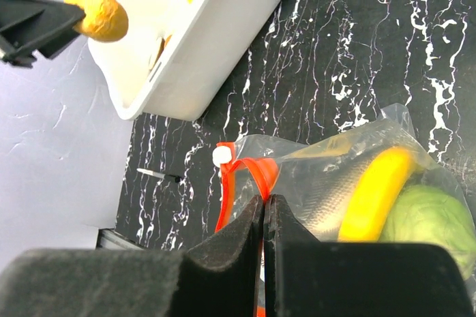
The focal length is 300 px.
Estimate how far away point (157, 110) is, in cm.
50.6
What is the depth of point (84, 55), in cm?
69.0
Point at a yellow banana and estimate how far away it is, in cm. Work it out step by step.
Location: (374, 193)
Endpoints: (356, 186), (393, 205)
Apparent size = sqrt((393 - 356)^2 + (205 - 186)^2) = 42 px
Actual size ≈ 3.6 cm
Distance from the camera = focal length * actual size / apparent size = 300 * 3.6 / 42 = 25.7 cm
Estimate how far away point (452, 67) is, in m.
0.34
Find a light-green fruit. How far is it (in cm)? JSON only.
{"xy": [429, 218], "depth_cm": 26.0}
